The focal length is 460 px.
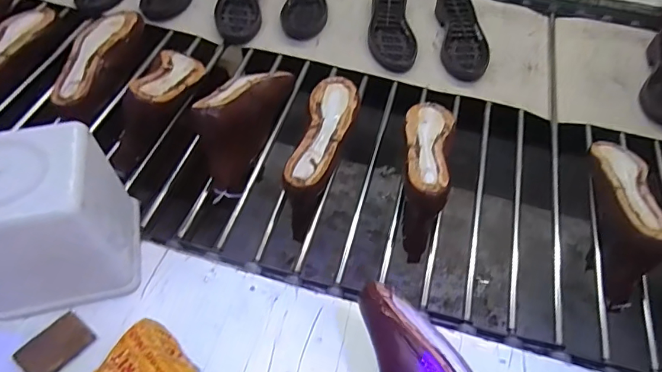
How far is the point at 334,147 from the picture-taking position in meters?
0.686

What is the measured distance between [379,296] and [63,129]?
37.1cm

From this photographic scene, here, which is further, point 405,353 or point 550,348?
point 550,348

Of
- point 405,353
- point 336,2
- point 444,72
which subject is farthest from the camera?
point 336,2

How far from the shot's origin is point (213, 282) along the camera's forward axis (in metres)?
0.566

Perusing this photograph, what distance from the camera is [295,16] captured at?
978mm

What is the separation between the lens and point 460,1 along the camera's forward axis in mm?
995

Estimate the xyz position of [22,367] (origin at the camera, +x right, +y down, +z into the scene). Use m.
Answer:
(-0.329, 0.195, 0.494)

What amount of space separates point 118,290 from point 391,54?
63.3 cm

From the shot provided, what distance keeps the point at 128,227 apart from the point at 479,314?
0.554 m

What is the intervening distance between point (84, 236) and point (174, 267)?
5.11 inches

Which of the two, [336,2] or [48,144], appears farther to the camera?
[336,2]

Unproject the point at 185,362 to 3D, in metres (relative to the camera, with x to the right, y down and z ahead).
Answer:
(-0.157, 0.192, 0.494)

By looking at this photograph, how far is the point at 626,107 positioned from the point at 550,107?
0.462ft

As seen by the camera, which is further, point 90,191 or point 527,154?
point 527,154

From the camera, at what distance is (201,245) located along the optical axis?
0.649m

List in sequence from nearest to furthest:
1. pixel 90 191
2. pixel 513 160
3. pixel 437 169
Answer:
pixel 90 191, pixel 437 169, pixel 513 160

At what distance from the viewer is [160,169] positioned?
0.740m

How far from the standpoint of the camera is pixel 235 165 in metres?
0.714

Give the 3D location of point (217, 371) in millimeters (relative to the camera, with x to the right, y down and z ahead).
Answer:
(-125, 205, 501)

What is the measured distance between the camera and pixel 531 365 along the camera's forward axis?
504 millimetres

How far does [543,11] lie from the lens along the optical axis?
3.362 ft
